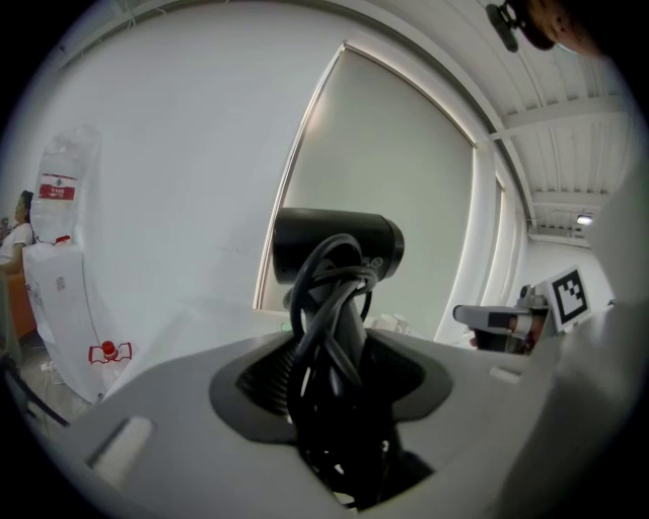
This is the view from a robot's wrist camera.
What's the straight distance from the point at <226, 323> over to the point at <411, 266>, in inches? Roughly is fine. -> 38 in.
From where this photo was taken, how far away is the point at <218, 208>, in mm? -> 420 mm.
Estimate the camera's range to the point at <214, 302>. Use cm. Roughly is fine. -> 45 cm.
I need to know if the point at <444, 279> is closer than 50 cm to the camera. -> No.
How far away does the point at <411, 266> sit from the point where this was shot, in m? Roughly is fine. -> 0.87 m.
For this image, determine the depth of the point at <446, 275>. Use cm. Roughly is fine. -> 102 cm.
